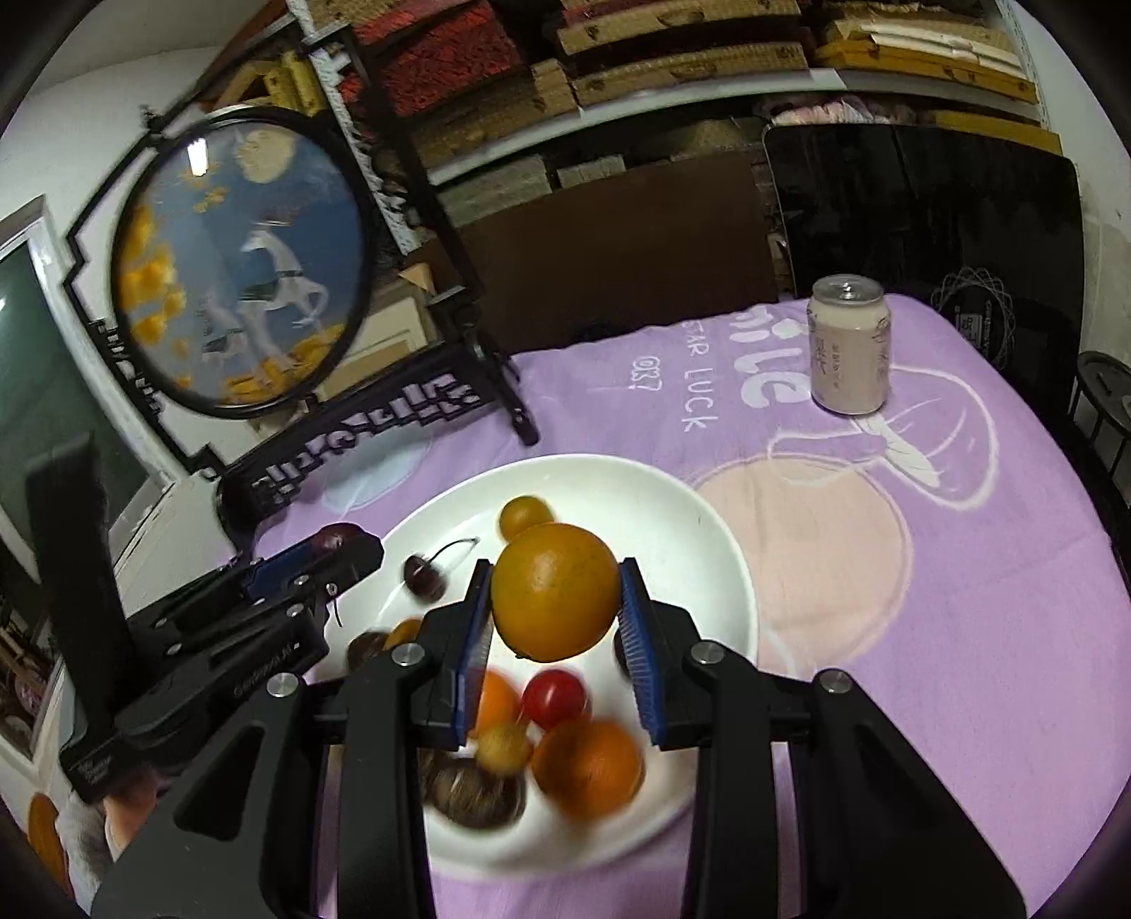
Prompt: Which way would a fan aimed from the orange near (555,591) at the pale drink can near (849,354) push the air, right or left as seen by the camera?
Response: Right

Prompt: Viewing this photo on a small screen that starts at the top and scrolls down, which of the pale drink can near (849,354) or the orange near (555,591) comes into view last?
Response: The orange

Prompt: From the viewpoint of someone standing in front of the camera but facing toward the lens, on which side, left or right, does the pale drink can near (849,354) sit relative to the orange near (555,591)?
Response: Left

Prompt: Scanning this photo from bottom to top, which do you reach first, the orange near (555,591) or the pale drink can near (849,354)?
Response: The orange

